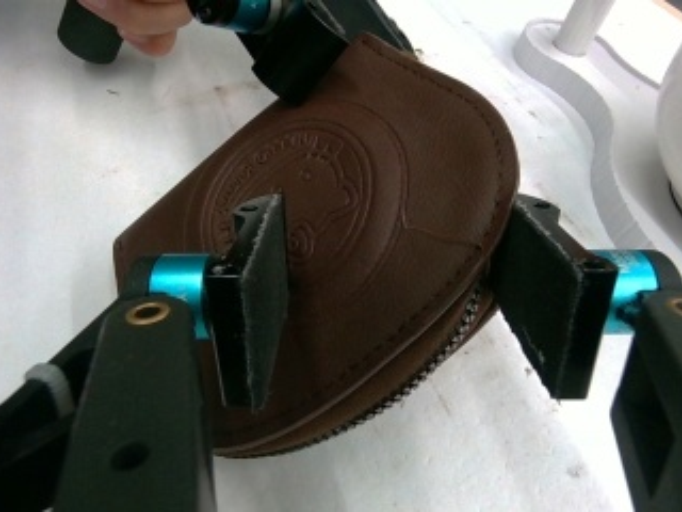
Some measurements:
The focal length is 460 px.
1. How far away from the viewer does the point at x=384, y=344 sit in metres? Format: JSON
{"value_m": 0.085}
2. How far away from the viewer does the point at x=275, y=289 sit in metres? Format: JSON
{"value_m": 0.089}
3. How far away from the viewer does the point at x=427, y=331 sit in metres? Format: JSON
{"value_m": 0.086}
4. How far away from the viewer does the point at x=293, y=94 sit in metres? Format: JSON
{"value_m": 0.128}
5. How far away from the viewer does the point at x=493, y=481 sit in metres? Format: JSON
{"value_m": 0.130}
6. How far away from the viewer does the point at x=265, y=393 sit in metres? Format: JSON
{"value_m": 0.080}
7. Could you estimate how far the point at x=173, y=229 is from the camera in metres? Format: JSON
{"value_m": 0.124}
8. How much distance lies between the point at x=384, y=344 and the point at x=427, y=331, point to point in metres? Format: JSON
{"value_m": 0.008}
